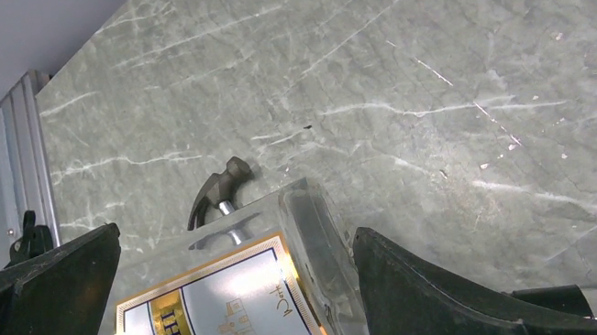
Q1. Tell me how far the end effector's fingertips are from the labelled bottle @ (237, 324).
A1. That's about 4 cm.

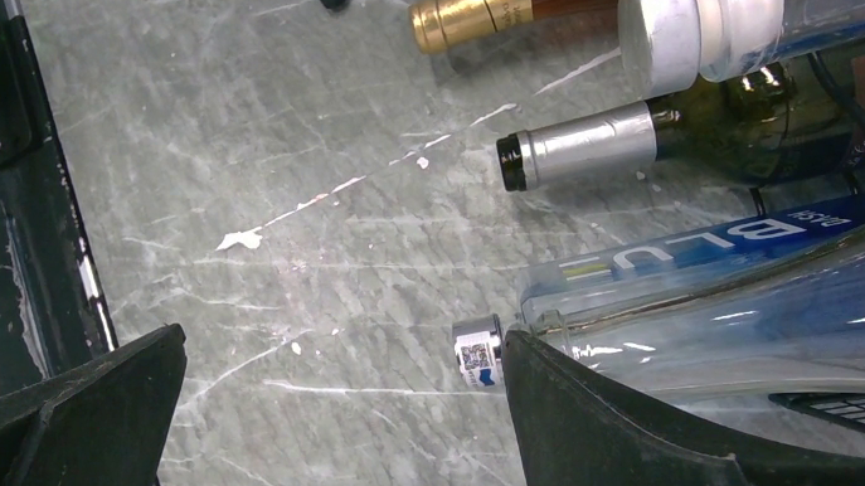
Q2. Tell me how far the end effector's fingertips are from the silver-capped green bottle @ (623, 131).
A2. That's about 18 cm.

